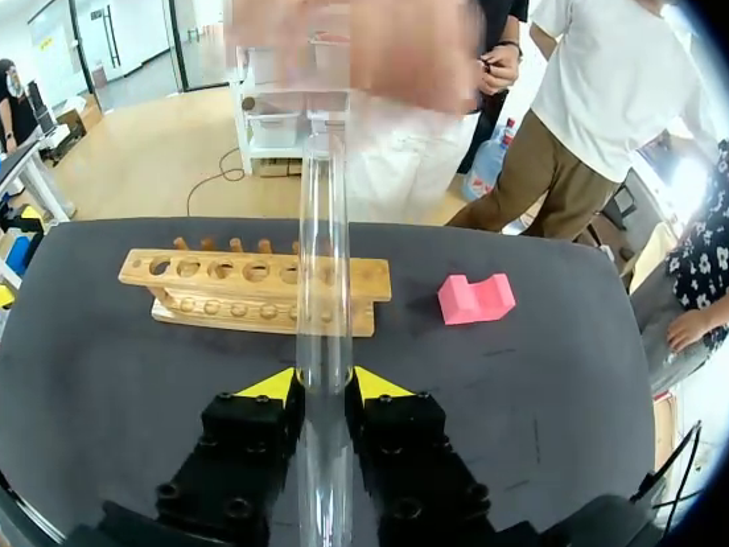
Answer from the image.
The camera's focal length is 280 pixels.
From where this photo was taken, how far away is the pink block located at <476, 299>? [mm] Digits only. 306
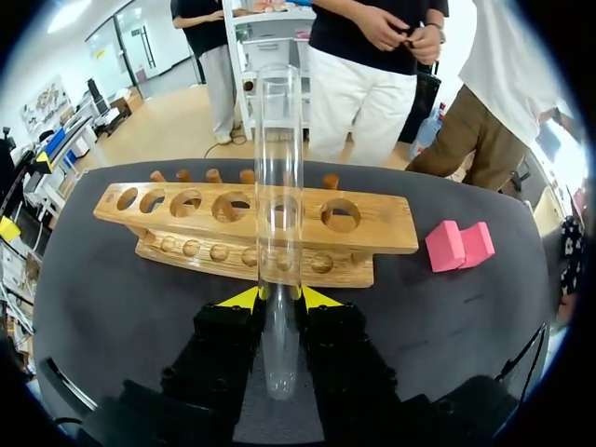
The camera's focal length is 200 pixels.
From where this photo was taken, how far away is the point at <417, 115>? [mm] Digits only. 1184
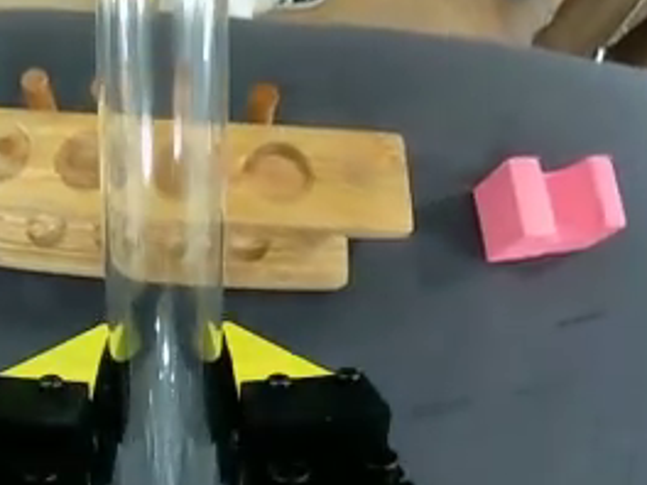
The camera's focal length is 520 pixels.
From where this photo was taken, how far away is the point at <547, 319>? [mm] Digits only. 271
